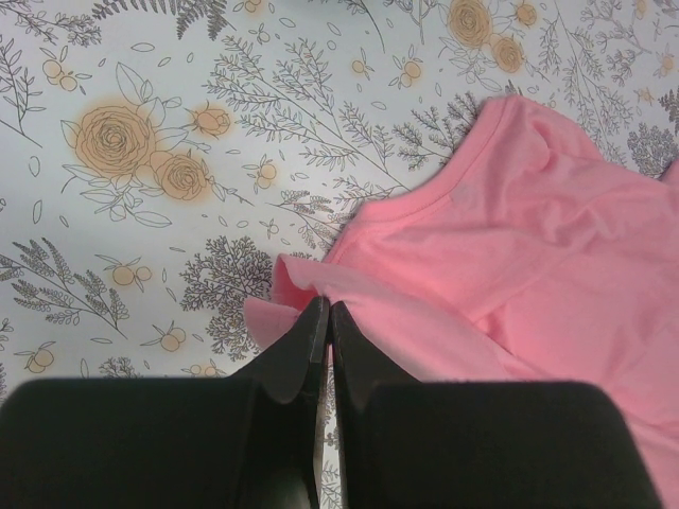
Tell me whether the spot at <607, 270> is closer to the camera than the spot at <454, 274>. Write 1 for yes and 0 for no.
0

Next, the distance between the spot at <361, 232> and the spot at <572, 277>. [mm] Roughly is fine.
Straight line: 183 mm.

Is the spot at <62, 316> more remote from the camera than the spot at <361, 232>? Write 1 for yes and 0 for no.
0

